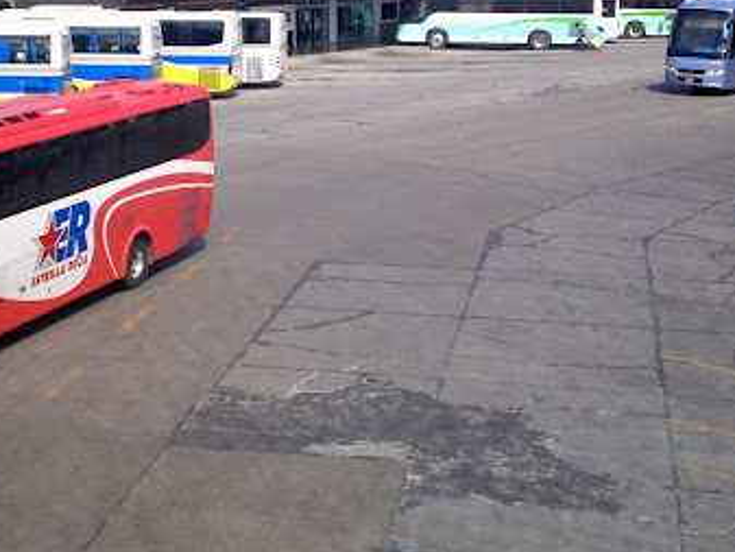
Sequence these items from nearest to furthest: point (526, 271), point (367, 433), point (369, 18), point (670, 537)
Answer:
point (670, 537) < point (367, 433) < point (526, 271) < point (369, 18)

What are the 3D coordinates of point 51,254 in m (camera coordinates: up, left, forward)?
(0.27, 3.95, 15.33)

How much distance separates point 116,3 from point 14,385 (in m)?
38.2

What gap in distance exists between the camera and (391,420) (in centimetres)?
1296

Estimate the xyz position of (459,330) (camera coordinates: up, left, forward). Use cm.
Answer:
(-68, -115, 1607)

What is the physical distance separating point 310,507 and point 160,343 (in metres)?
4.96

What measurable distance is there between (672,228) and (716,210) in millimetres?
2059

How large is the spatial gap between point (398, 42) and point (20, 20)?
94.5 ft

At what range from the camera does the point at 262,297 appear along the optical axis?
17263mm

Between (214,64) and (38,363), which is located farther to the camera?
(214,64)

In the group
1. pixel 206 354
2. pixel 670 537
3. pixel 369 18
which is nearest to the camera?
pixel 670 537

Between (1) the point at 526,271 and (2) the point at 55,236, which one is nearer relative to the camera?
(2) the point at 55,236

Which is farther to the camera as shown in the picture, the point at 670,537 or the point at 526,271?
the point at 526,271

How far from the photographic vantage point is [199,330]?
51.8 ft

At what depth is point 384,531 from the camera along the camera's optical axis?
10456mm

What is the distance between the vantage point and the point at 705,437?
42.2 feet

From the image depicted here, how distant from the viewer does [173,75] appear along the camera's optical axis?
39358mm

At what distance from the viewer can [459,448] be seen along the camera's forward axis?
1229 cm

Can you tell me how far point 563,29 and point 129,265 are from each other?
42656 mm

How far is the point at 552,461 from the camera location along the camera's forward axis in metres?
12.1

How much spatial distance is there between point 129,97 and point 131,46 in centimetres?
1936

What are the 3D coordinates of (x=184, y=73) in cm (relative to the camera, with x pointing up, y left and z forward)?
(653, 588, 3960)

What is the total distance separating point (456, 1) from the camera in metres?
57.7
